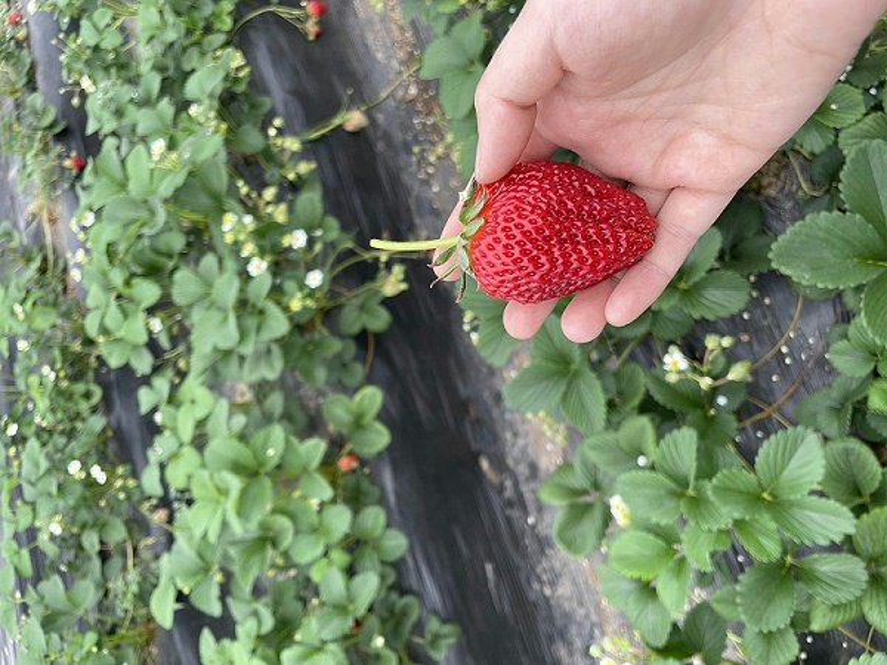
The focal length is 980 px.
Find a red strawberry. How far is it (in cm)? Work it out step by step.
Pixel: (546, 232)
Edge pixels: (371, 244), (655, 220)
Span in the image = sqrt((655 - 371)**2 + (244 - 220)**2) = 285 px
Actual span ~ 10.8 cm
Distance from the camera = focal length * actual span / span in the image = 980 * 10.8 / 285 = 37.1 cm
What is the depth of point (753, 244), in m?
0.422
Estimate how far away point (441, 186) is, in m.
0.542
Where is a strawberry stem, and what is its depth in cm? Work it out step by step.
Pixel: (413, 244)
Edge pixels: (370, 246), (457, 241)
Span in the image = sqrt((457 - 370)**2 + (246 - 241)**2) = 87 px
Actual span ~ 3.3 cm
Distance from the camera = focal length * actual span / span in the image = 980 * 3.3 / 87 = 37.2 cm
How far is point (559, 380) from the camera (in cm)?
42.7
